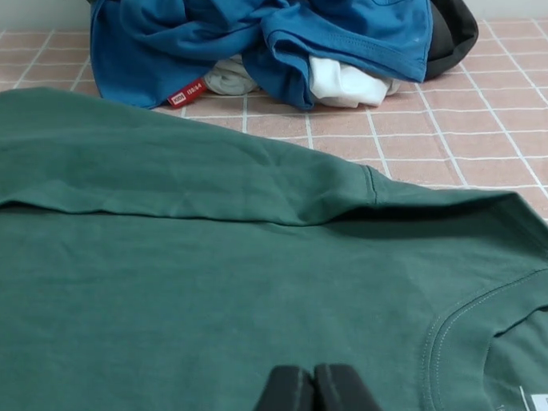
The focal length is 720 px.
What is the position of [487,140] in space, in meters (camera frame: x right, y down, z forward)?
(0.157, -0.048, 0.532)

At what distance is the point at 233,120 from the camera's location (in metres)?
0.560

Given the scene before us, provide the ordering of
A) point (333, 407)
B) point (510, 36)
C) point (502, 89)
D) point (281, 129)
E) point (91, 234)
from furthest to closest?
point (510, 36), point (502, 89), point (281, 129), point (91, 234), point (333, 407)

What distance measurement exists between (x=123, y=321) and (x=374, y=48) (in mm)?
307

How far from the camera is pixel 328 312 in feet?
1.191

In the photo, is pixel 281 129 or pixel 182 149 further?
pixel 281 129

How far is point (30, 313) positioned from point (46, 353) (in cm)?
3.2

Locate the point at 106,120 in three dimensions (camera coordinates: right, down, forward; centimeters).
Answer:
(-11.5, -5.9, 50.5)

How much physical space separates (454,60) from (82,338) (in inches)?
16.50

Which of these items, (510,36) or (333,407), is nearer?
(333,407)

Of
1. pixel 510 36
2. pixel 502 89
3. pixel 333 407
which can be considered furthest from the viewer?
pixel 510 36

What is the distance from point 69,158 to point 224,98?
0.166 m

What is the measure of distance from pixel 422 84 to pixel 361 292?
301mm

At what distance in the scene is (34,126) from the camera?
50.8cm

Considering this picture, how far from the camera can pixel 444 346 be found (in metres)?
0.338

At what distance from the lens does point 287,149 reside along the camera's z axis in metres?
0.474

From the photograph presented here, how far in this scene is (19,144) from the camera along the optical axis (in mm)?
472

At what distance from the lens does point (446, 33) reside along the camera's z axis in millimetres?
612

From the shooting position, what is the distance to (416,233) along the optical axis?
41.9 cm

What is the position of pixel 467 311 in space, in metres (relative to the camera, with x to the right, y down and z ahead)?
(0.097, 0.053, 0.359)

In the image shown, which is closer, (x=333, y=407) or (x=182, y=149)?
(x=333, y=407)

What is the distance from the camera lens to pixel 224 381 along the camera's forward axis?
0.324 metres

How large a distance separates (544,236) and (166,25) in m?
0.311
